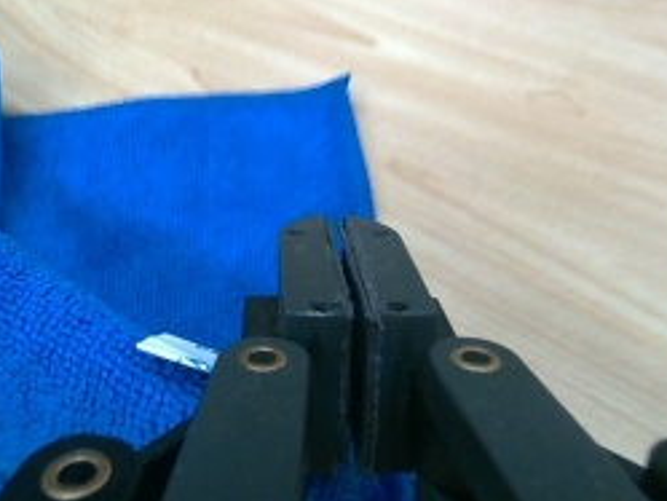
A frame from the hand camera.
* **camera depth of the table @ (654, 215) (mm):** 195
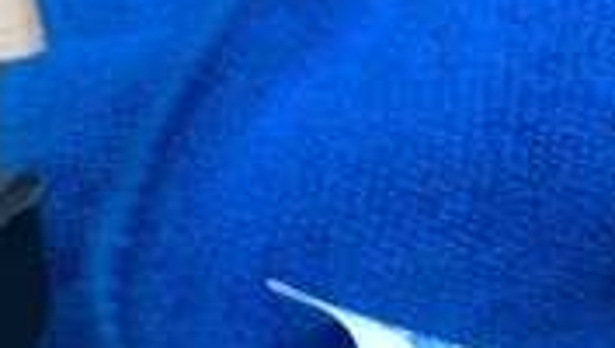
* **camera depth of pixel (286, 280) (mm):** 94
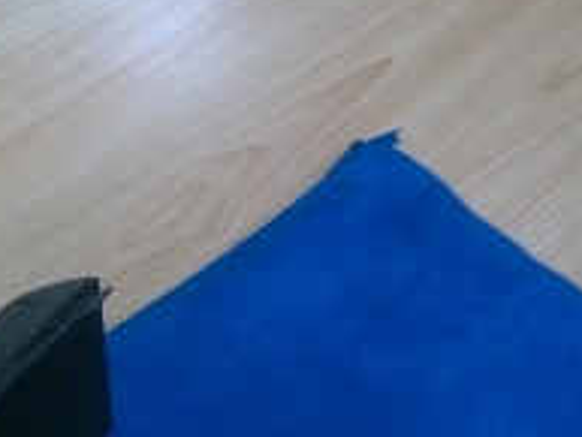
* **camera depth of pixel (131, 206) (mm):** 217
